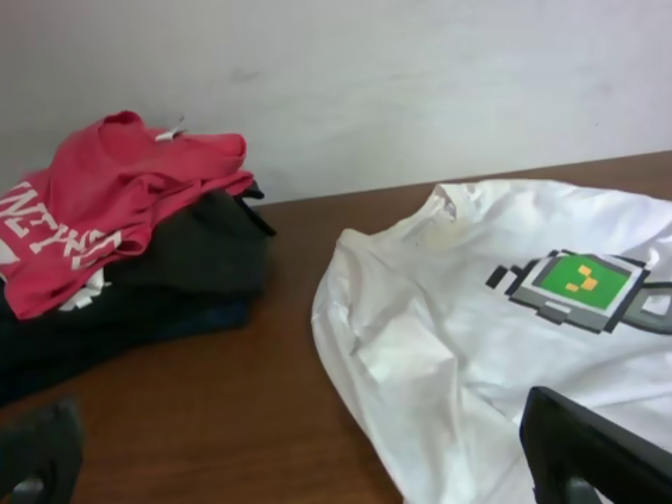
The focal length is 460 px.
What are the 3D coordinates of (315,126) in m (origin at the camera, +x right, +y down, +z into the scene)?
(-0.027, -0.161, 0.586)

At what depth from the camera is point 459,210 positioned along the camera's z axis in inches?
19.76

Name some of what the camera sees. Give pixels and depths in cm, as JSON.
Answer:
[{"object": "pale wall", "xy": [346, 70], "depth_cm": 55.9}, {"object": "red T-shirt", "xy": [95, 198], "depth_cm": 37.3}]

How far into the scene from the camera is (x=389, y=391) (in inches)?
12.24

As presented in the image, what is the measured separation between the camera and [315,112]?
57.9 centimetres

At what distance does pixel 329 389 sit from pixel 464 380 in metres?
0.09

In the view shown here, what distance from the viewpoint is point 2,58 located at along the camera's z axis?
20.05 inches

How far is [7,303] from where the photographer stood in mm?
327

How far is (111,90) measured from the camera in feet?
1.77

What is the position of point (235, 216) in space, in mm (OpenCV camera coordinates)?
(-88, -31, 392)

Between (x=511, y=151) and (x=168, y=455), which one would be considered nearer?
(x=168, y=455)

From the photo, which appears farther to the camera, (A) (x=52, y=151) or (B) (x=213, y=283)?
(A) (x=52, y=151)

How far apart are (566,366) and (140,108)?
20.90 inches

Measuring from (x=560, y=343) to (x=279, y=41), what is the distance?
437 mm

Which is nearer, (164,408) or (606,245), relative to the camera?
(164,408)

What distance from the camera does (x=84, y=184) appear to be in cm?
38.5

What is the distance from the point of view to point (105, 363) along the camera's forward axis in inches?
14.56

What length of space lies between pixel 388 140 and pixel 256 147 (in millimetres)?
173
